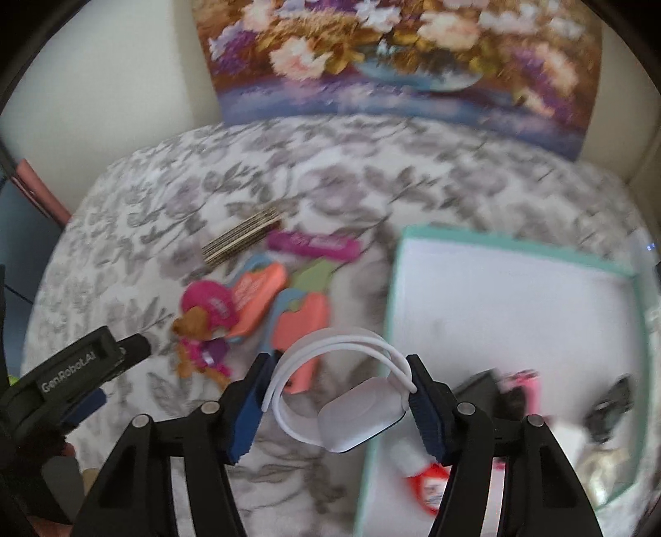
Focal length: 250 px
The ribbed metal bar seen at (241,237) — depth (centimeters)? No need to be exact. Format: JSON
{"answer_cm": 21}
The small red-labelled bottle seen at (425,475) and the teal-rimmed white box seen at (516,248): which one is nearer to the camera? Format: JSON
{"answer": "small red-labelled bottle"}
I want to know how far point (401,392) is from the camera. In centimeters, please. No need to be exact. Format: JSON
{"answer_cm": 10}
